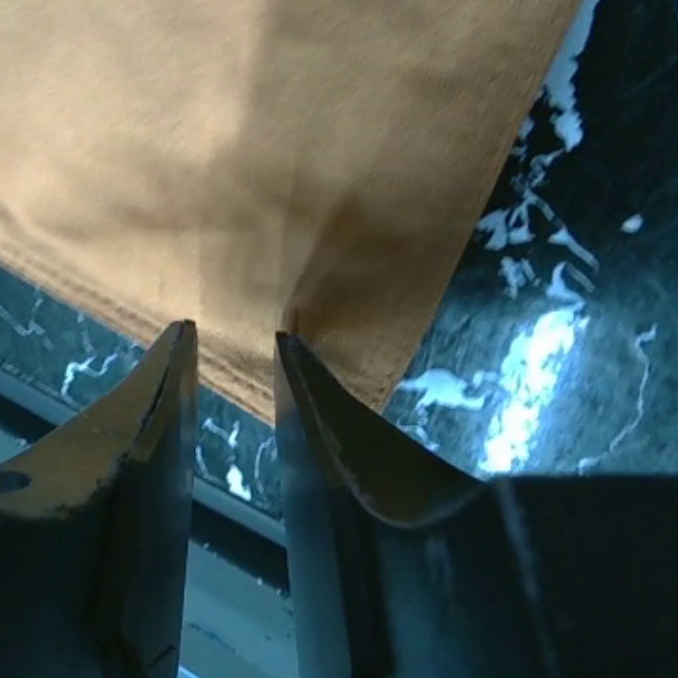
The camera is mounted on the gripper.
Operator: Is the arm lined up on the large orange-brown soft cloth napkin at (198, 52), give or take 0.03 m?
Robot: No.
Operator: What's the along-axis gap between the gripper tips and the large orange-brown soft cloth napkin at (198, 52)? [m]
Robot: To be level with the large orange-brown soft cloth napkin at (198, 52), the gripper must still advance 0.019 m.
